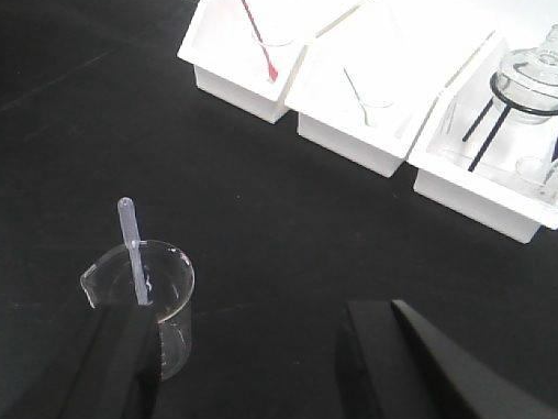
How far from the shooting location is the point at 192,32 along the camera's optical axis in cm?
67.5

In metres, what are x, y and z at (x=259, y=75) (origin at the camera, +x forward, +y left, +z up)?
(0.739, 0.026, 0.185)

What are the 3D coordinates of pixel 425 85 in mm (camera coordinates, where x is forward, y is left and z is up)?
(753, -201, 171)

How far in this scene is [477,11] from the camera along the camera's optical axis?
2.244ft

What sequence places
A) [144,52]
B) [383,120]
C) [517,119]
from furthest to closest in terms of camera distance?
1. [144,52]
2. [383,120]
3. [517,119]

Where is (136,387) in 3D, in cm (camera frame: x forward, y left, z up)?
(9.1, 2.4, -3.0)

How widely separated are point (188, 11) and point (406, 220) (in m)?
0.53

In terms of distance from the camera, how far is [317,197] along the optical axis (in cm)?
60.9

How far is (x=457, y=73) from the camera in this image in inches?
24.03

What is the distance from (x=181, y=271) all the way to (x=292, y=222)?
0.19 metres

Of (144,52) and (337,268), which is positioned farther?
(144,52)

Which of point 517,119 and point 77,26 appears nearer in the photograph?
point 517,119

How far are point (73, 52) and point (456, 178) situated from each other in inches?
22.08

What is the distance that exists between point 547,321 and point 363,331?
0.48 meters

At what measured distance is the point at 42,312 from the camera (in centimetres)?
47.5

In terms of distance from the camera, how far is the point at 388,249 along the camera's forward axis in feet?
1.85

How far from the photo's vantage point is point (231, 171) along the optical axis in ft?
2.06

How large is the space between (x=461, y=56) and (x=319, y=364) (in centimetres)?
44.9

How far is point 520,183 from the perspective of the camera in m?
0.58

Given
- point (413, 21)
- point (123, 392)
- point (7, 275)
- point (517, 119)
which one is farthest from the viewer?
point (413, 21)

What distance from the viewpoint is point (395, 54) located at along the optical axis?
29.67 inches

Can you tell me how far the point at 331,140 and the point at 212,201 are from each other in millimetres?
168

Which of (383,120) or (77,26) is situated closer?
(383,120)
